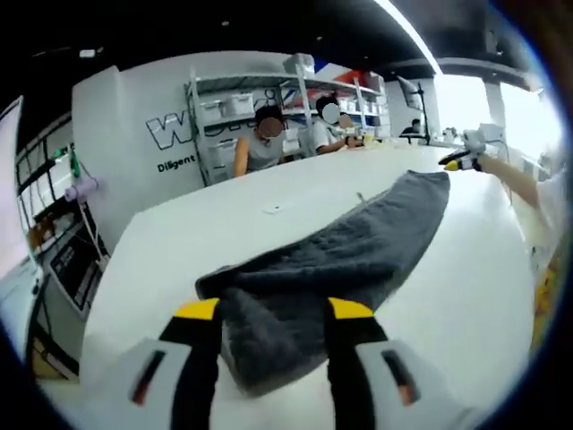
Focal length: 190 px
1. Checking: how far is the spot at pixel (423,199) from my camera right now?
0.33 m, roughly.
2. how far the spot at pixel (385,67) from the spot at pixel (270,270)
Just about 6.50 m.
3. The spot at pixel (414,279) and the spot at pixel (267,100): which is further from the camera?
The spot at pixel (267,100), it's more distant.
